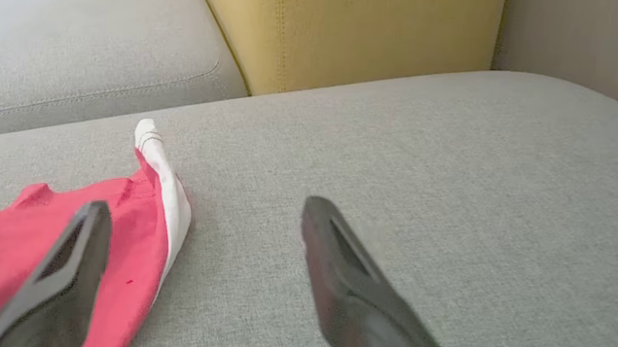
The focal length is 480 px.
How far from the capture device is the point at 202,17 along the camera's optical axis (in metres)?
0.84

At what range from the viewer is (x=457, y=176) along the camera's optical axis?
1.143 feet

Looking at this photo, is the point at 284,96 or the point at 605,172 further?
the point at 284,96

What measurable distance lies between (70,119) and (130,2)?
1.166 feet

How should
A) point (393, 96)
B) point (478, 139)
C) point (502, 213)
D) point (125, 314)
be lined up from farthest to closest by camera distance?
point (393, 96)
point (478, 139)
point (502, 213)
point (125, 314)

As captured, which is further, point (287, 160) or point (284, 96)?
point (284, 96)

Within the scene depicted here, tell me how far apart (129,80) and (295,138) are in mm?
336

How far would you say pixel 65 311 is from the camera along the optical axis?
7.4 centimetres

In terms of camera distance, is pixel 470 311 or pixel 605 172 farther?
pixel 605 172

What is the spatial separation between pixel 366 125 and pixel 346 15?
229 mm

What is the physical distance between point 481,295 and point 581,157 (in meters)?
0.16

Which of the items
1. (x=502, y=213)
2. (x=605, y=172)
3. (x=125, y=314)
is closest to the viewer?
(x=125, y=314)

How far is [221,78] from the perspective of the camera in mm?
668

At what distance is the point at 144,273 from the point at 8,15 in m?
0.85

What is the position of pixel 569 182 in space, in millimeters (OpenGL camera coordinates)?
(162, -6, -345)

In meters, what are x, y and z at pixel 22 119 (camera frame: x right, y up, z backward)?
(-0.376, 0.073, -0.572)

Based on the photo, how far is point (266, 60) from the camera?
2.091 ft

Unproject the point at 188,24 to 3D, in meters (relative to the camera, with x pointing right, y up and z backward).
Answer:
(-0.198, 0.248, -0.772)

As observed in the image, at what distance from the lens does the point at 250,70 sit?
685 mm

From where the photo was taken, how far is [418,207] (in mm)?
317

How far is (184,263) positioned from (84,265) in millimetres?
191

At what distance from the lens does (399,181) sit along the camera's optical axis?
340mm

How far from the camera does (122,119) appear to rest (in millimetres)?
449
